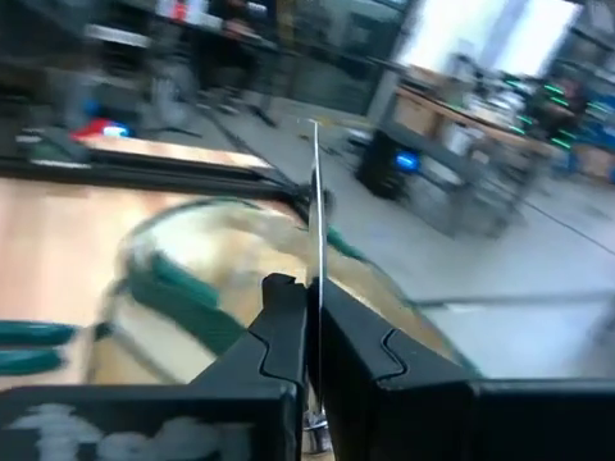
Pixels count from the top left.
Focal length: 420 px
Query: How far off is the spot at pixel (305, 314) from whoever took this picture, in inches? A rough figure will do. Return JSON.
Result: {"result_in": 3}
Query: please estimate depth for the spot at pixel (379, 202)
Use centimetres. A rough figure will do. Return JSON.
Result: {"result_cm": 332}
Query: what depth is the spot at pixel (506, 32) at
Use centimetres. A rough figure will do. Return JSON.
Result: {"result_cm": 435}
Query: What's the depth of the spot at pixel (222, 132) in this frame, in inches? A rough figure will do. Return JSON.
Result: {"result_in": 140}
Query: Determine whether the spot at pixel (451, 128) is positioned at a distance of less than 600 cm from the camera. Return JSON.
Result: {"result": true}
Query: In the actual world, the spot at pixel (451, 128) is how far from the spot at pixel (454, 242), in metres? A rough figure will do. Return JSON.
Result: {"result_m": 0.91}
